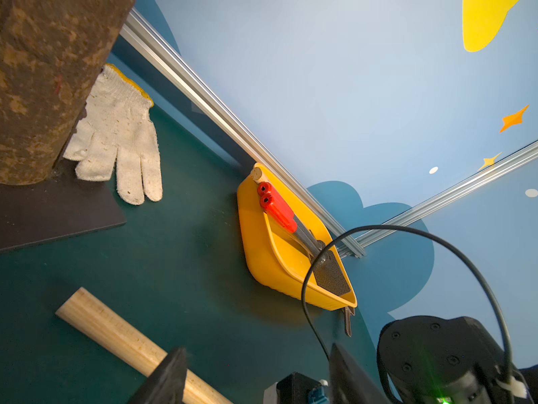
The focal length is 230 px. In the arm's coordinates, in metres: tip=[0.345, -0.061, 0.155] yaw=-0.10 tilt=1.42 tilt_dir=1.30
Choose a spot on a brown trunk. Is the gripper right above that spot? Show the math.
Brown trunk: pixel (26, 87)
Spot straight below the gripper: below the image
Offset right in the image: about -0.139 m
Offset up in the image: about 0.100 m
Image right, in the arm's axes = (cos(yaw), sin(yaw)) = (cos(-0.10), sin(-0.10)) = (0.995, -0.100)
Image up, in the arm's axes = (-sin(yaw), cos(yaw)) = (0.100, 0.995)
Move = offset right * image right + offset up * image up = -0.139 * (0.995, -0.100) + 0.100 * (0.100, 0.995) = (-0.128, 0.113) m
New position = tip + move = (0.345, -0.061) + (-0.128, 0.113) = (0.217, 0.052) m
Length of the move = sqrt((-0.128)^2 + 0.113^2) = 0.171 m
Lined up (within 0.02 m)? 0.171 >= 0.02, so no
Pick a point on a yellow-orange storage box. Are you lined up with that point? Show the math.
Yellow-orange storage box: pixel (254, 251)
Spot straight below the gripper: below the image
Offset right in the image: about 0.109 m
Offset up in the image: about 0.188 m
Image right, in the arm's axes = (cos(yaw), sin(yaw)) = (cos(-0.10), sin(-0.10)) = (0.995, -0.100)
Image up, in the arm's axes = (-sin(yaw), cos(yaw)) = (0.100, 0.995)
Move = offset right * image right + offset up * image up = 0.109 * (0.995, -0.100) + 0.188 * (0.100, 0.995) = (0.127, 0.176) m
New position = tip + move = (0.345, -0.061) + (0.127, 0.176) = (0.472, 0.115) m
Length of the move = sqrt(0.127^2 + 0.176^2) = 0.217 m
Lined up (within 0.02 m)? 0.217 >= 0.02, so no
